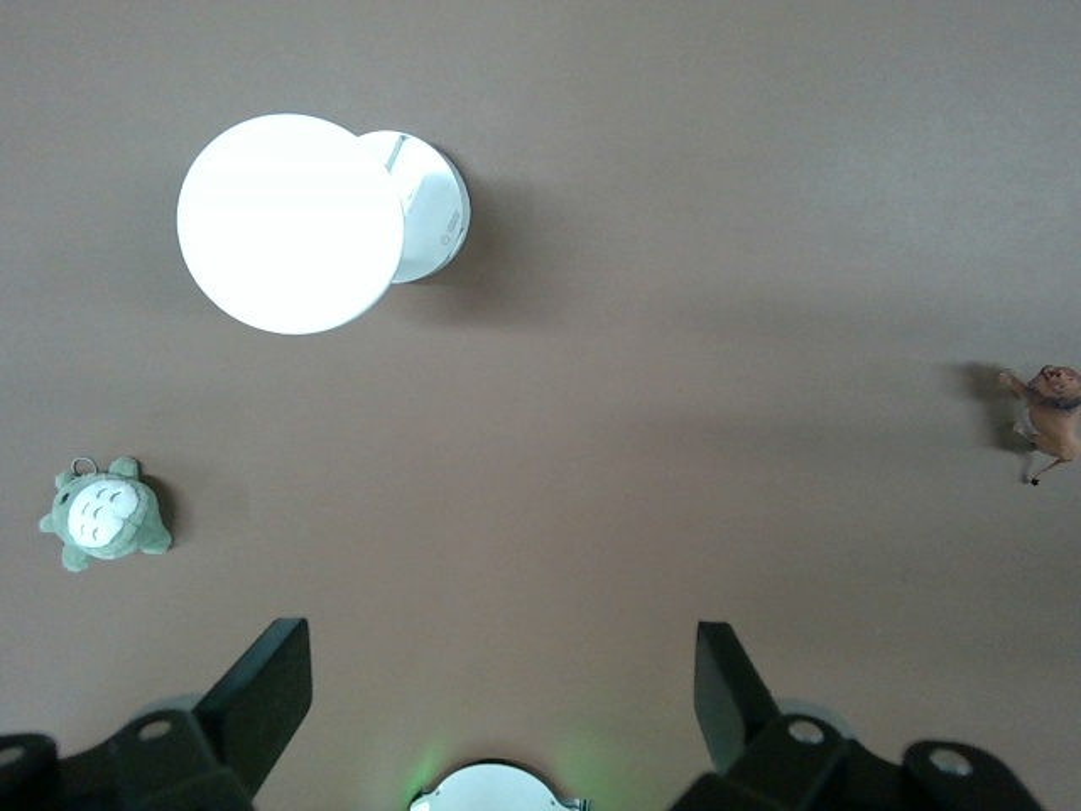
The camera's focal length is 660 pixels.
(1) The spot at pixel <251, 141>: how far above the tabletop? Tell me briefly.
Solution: It's 216 mm up.
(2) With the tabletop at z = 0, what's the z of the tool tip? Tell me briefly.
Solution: The tips are 434 mm up.
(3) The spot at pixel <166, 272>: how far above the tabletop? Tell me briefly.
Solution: It's 0 mm up.
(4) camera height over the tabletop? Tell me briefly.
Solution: The camera is at 574 mm.
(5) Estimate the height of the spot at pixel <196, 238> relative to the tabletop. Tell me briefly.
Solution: Its height is 233 mm.
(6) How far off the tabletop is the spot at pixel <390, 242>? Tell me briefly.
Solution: It's 214 mm up.
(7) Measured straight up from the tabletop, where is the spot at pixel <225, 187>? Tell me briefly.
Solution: It's 224 mm up.
